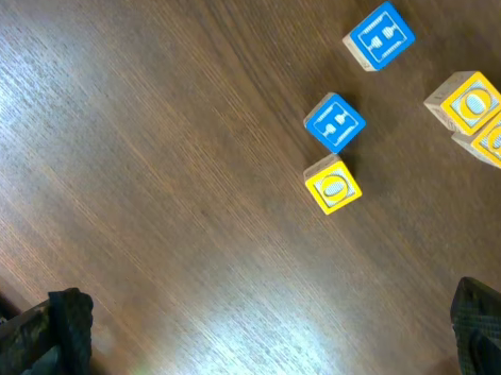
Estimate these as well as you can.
**Question:** In 3D, how far are the fingertips from the yellow cube seen at [330, 182]?
**Answer:** 16.2 cm

